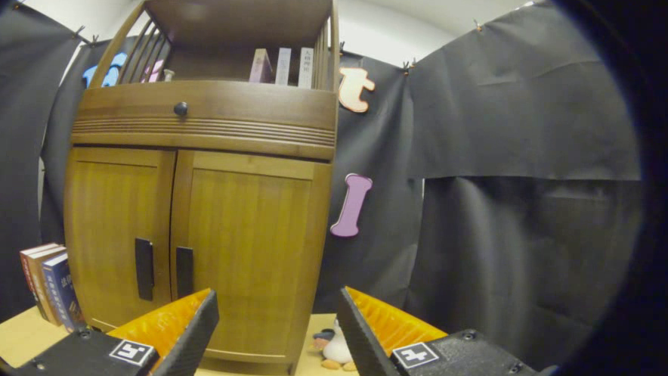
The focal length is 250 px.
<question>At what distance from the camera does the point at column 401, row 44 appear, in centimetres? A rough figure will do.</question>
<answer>124 centimetres</answer>
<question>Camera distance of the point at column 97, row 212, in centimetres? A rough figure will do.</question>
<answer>30 centimetres</answer>
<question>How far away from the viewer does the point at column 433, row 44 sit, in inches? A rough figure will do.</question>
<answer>53 inches</answer>
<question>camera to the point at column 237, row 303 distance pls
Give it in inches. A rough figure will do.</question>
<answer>15 inches</answer>
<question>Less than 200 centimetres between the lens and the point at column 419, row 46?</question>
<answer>Yes</answer>
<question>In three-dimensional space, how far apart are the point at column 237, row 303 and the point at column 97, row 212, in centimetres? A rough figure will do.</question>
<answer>36 centimetres</answer>
